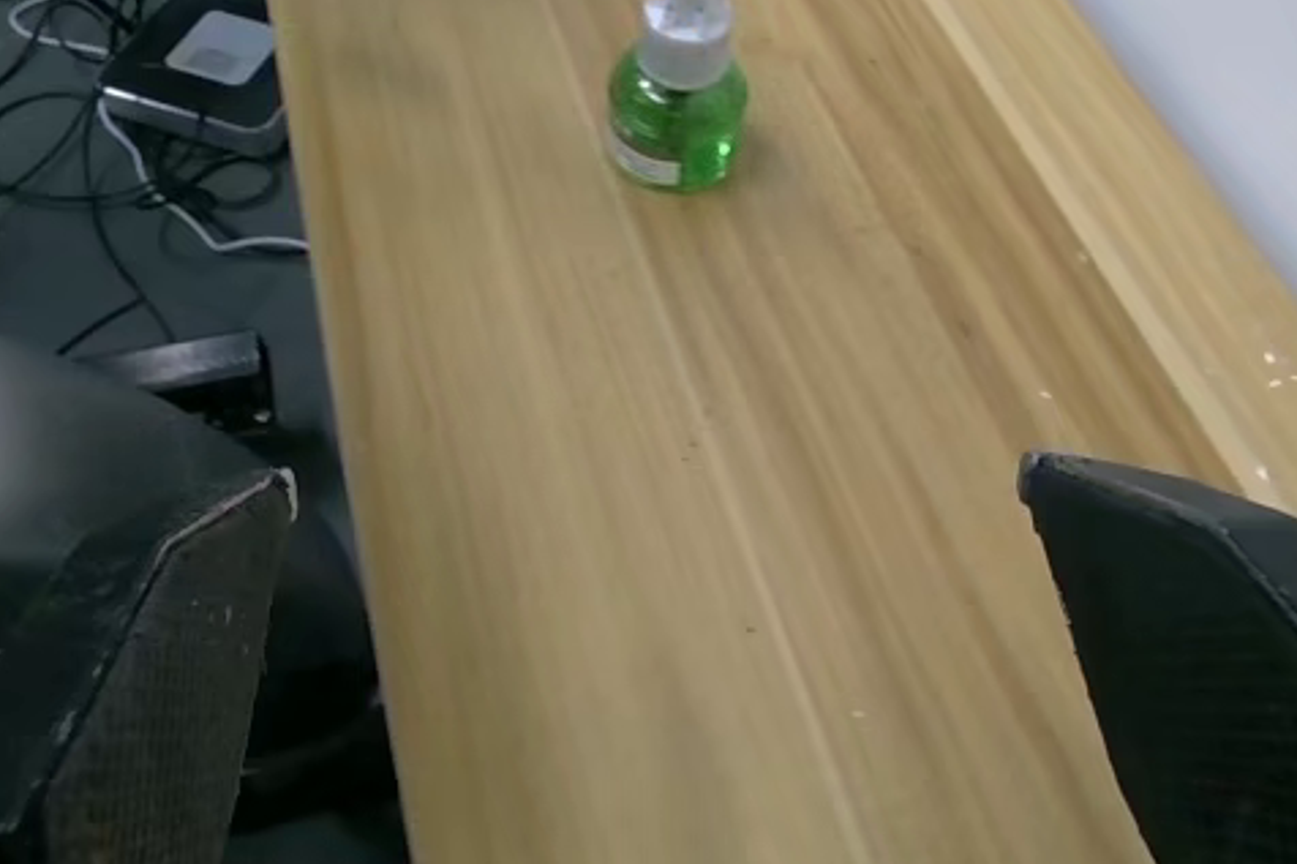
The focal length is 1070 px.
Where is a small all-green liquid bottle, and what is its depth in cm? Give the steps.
Location: (677, 88)
Edges: (622, 61), (734, 61)
Apparent size = 734 - 622 = 112 px
True size ≈ 3.4 cm
Depth = focal length × true size / apparent size = 1070 × 3.4 / 112 = 32.5 cm
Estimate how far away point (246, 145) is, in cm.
120.0
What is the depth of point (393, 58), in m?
0.361
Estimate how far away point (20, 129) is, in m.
1.231
